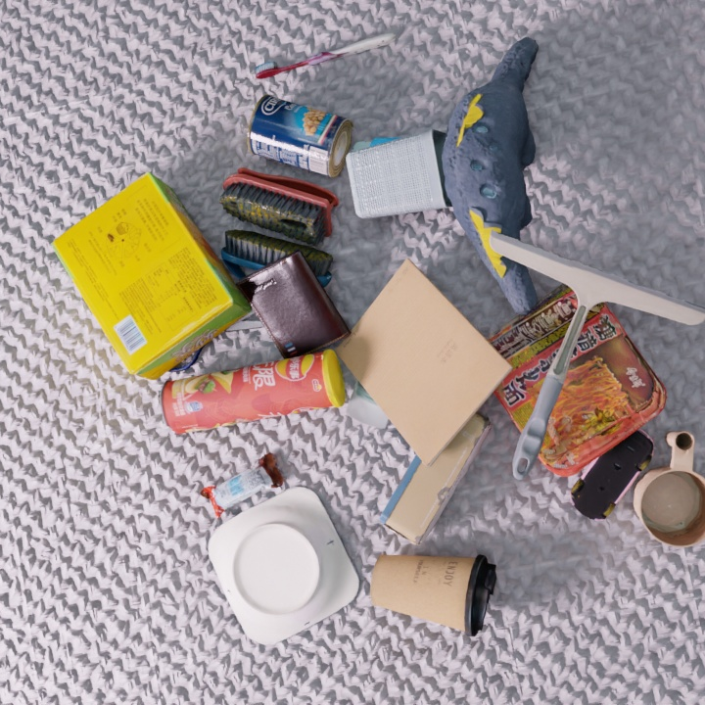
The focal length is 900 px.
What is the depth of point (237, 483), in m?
1.103
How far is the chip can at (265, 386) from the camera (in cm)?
109.9
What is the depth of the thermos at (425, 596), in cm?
104.9
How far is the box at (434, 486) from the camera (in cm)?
105.4
